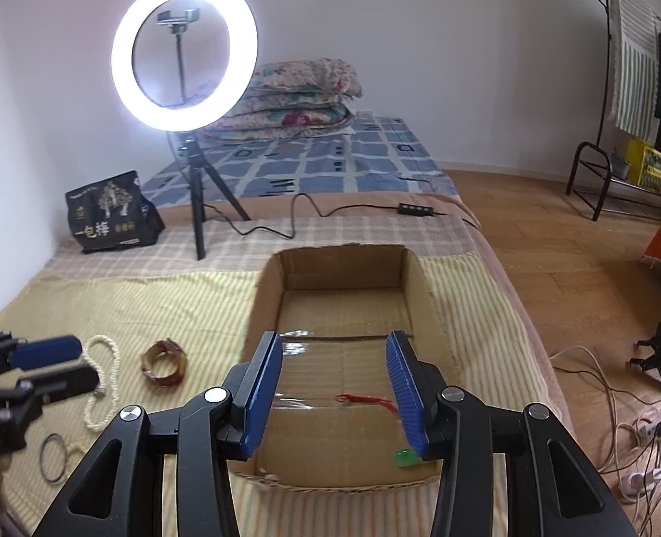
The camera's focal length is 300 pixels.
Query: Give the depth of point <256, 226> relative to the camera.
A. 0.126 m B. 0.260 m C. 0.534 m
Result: C.
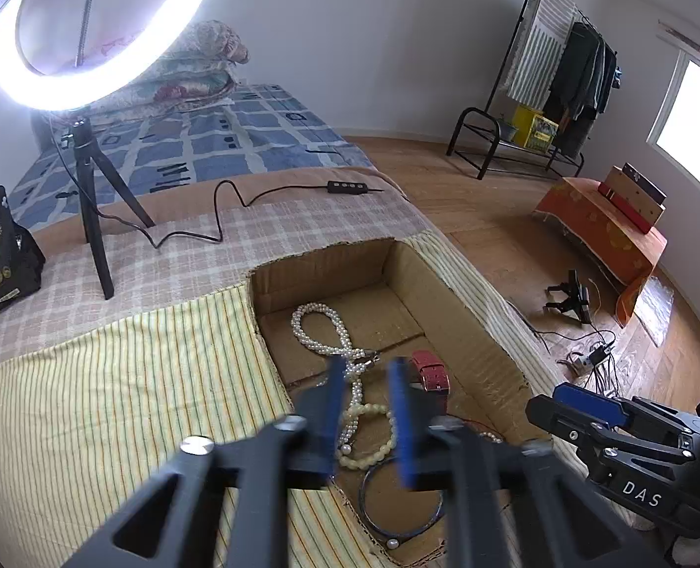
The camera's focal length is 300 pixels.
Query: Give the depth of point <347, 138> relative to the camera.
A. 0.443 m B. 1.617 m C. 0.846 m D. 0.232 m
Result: B.
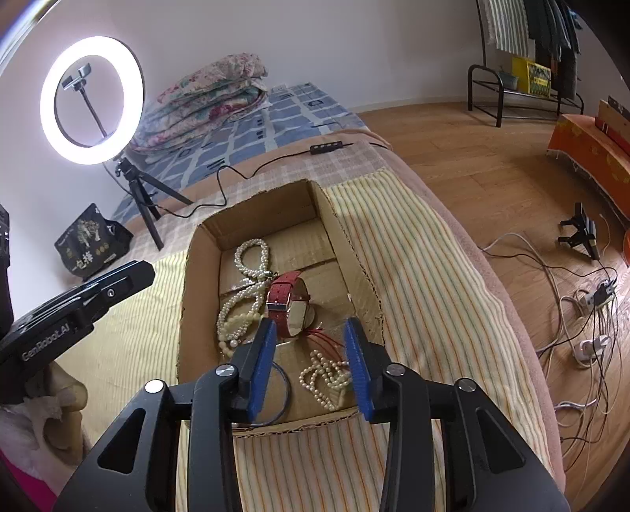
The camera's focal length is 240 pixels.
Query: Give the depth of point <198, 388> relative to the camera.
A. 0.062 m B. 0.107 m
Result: A.
